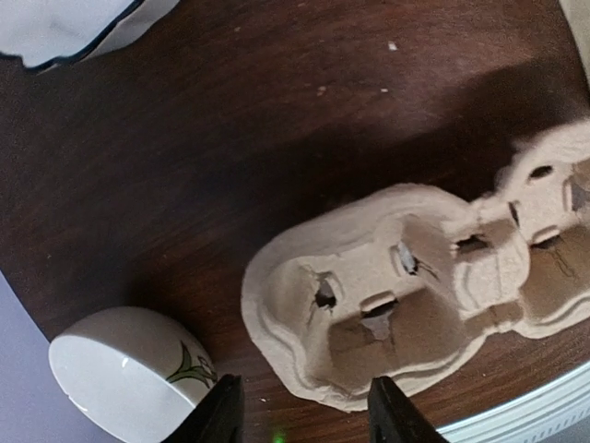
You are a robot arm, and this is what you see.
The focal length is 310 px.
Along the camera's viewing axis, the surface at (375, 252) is 15.3 centimetres out.
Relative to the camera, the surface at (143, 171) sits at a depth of 15.3 centimetres.
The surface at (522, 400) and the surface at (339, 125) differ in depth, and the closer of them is the surface at (339, 125).
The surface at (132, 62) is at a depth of 12.9 centimetres.
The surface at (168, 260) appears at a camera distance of 17.4 centimetres.
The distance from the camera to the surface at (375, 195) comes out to 10.4 centimetres.
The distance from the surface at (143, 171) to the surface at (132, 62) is 6.0 centimetres.
